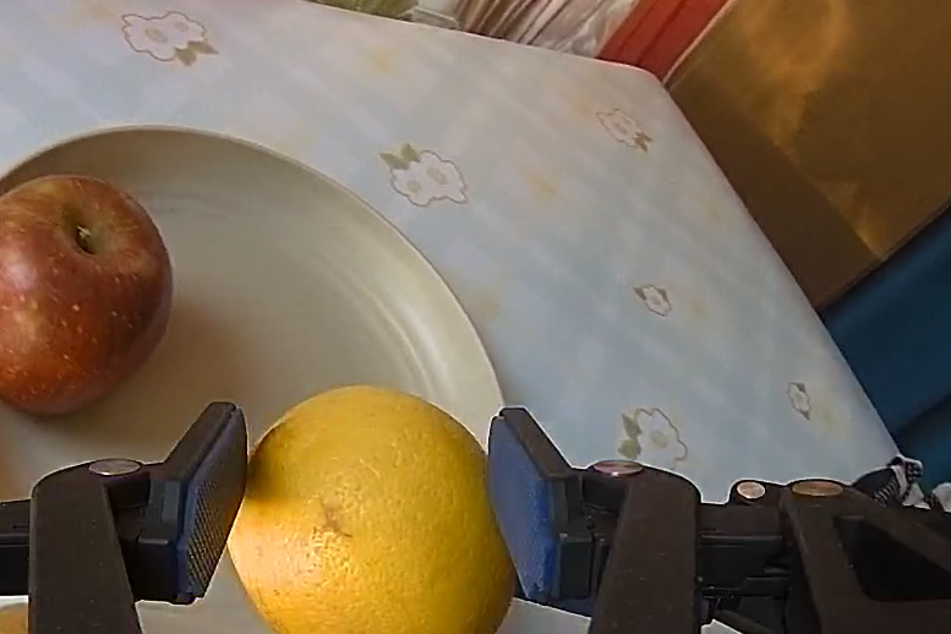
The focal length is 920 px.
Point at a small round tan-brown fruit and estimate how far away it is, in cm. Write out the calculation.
Pixel: (58, 280)
Edges: (10, 190), (110, 390)
Apparent span = sqrt((110 - 10)^2 + (390 - 190)^2) = 224 px
Actual span ≈ 5.7 cm
Distance = focal length * actual span / apparent span = 920 * 5.7 / 224 = 23.4 cm
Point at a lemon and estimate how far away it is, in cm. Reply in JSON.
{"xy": [370, 551], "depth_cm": 13.7}
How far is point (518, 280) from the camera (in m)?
0.394
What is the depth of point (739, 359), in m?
0.445
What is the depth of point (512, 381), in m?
0.353
